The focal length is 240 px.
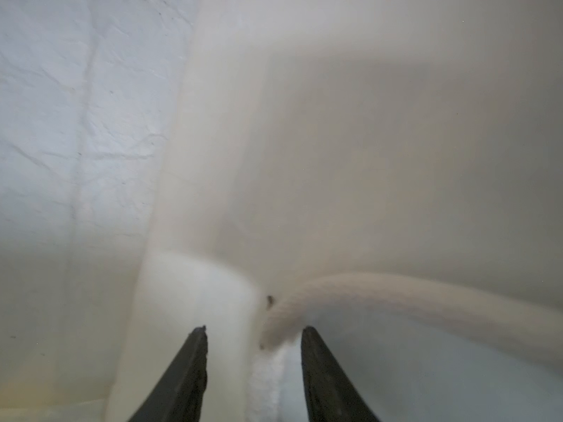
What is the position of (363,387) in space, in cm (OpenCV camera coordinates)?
(3.7, 7.5, 11.4)

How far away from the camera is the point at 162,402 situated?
59mm

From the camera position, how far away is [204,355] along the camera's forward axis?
88 millimetres

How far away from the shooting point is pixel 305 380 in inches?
3.69

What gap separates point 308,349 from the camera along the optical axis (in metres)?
0.088

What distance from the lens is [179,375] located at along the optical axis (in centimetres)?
6.7

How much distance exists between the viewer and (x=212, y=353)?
155mm

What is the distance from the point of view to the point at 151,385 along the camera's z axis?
0.172 m

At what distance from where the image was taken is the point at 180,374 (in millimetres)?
68

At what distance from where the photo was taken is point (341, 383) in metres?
0.069
